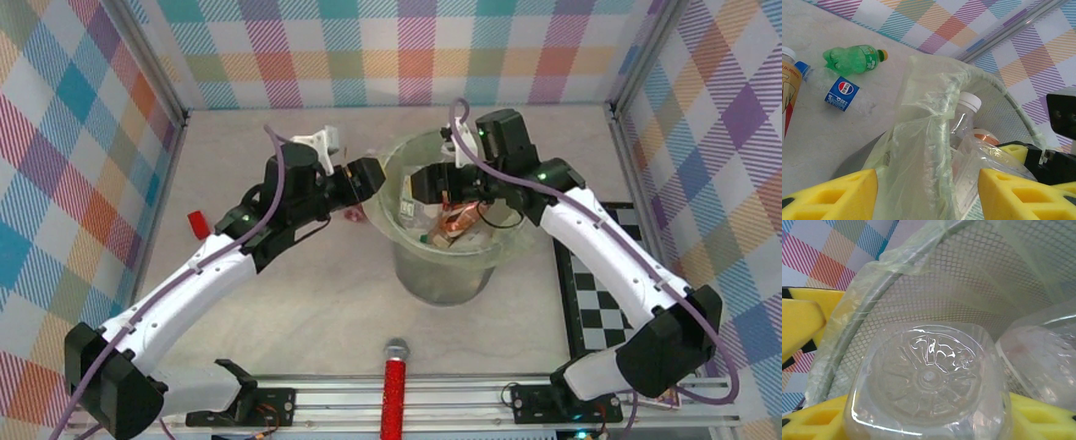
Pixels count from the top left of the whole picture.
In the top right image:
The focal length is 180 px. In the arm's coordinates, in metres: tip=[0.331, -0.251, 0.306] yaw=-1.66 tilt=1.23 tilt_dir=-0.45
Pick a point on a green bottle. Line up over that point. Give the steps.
Green bottle: pixel (855, 59)
Where the gripper would land: (787, 218)
Error right in the picture ≈ -0.001 m
Error up in the picture ≈ 0.289 m
Picture right, in the arm's axes = (cos(yaw), sin(yaw)) = (cos(-1.66), sin(-1.66)) = (-0.089, -0.996)
Picture up, in the arm's axes = (-sin(yaw), cos(yaw)) = (0.996, -0.089)
Move = error right × picture right + error up × picture up = -0.001 × (-0.089, -0.996) + 0.289 × (0.996, -0.089) = (0.288, -0.025) m
New position = tip + move = (0.331, -0.251) + (0.288, -0.025) = (0.619, -0.276) m
Distance to move = √(0.288² + (-0.025)²) = 0.289 m
Lined up before the move (within 0.02 m)? 0.289 ≥ 0.02, so no
